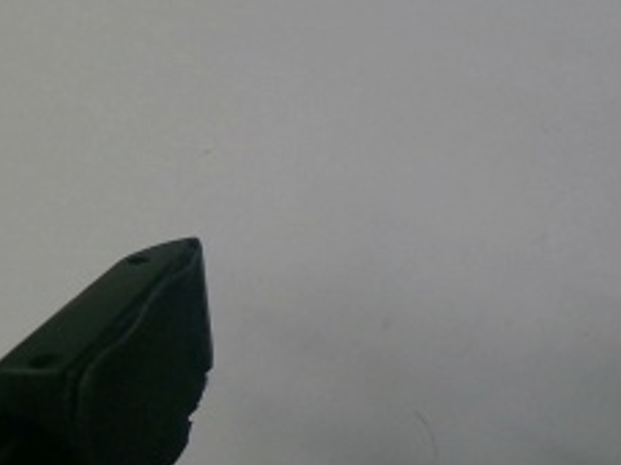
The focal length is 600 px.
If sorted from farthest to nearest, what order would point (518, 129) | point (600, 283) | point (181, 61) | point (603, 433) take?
1. point (181, 61)
2. point (518, 129)
3. point (600, 283)
4. point (603, 433)

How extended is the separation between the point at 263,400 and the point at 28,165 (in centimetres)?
11.4

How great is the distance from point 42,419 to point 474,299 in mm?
98

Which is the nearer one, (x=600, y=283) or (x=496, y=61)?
(x=600, y=283)

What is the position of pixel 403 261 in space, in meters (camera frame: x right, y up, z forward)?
(0.024, -0.007, 0.149)

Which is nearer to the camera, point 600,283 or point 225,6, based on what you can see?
point 600,283

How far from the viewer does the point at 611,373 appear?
0.395ft

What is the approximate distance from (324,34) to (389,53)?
2.8 cm

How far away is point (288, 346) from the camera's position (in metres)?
0.139

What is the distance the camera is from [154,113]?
0.203 m

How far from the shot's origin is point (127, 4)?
0.827ft

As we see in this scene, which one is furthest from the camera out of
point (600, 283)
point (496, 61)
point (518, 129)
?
point (496, 61)

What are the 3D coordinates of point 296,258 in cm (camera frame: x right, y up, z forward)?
(-0.3, -0.7, 15.5)

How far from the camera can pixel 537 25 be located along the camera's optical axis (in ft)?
0.669

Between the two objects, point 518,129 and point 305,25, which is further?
point 305,25

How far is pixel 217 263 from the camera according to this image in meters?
0.159

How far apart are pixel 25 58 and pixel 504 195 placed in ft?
0.602

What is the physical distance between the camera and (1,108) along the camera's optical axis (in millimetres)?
218

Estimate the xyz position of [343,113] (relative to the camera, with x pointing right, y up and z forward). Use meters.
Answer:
(0.011, 0.038, 0.189)

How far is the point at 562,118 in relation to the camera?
17.2cm

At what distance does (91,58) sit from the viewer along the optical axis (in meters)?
0.230

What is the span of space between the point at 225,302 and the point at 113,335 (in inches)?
3.07
